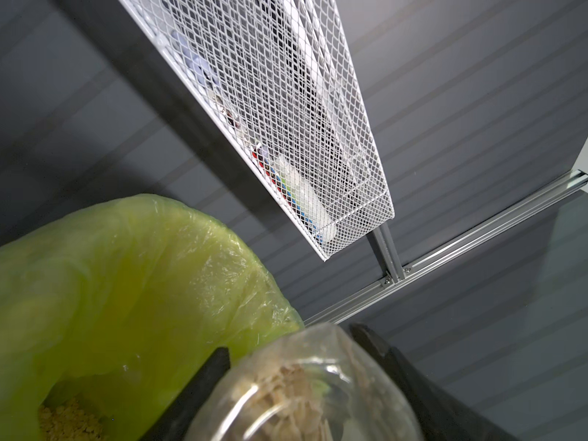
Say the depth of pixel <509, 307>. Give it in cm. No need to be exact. The camera is 52 cm from pixel <509, 307>.
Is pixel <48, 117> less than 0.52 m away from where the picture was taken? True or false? true
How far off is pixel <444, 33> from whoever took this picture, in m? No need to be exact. About 0.30 m from the camera.
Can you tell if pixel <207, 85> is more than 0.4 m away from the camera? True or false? false
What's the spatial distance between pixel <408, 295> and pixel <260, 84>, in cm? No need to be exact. It comes to 59 cm.
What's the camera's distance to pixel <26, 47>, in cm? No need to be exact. Roughly 23 cm.
